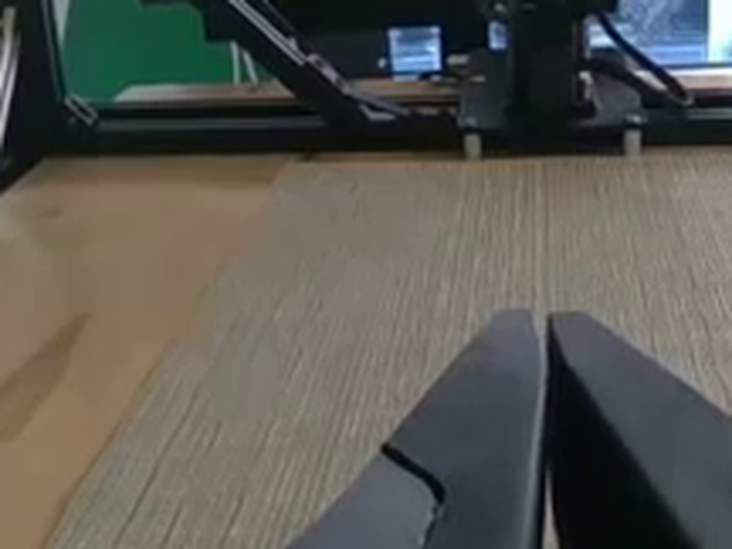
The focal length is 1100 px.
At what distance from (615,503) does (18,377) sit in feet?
1.512

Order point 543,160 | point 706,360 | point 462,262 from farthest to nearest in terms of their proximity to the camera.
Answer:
point 543,160 → point 462,262 → point 706,360

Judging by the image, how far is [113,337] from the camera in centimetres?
53.7

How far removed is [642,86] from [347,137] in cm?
21.6

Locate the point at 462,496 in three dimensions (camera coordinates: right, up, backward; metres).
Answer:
(0.006, -0.014, -0.069)

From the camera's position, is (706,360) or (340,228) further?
(340,228)

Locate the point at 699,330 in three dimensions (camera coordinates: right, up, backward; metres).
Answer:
(0.154, -0.025, -0.499)

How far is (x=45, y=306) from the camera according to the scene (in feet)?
1.887

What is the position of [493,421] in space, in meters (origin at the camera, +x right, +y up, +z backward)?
(0.009, -0.010, -0.080)

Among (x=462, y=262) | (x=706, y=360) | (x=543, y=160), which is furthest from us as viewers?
(x=543, y=160)

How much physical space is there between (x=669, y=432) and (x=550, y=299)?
0.463 metres

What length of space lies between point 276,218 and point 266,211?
0.052ft

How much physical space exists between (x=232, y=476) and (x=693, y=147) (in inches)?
17.12

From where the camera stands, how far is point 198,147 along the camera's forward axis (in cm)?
79.7

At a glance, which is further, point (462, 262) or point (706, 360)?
point (462, 262)

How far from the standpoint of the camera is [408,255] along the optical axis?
1.964 feet

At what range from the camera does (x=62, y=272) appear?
0.610m

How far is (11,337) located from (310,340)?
0.485 ft

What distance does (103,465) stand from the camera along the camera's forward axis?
0.436 meters

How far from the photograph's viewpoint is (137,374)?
1.645 ft

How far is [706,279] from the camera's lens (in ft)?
1.792

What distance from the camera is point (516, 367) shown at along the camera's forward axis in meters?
0.090

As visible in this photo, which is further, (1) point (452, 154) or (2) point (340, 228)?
(1) point (452, 154)
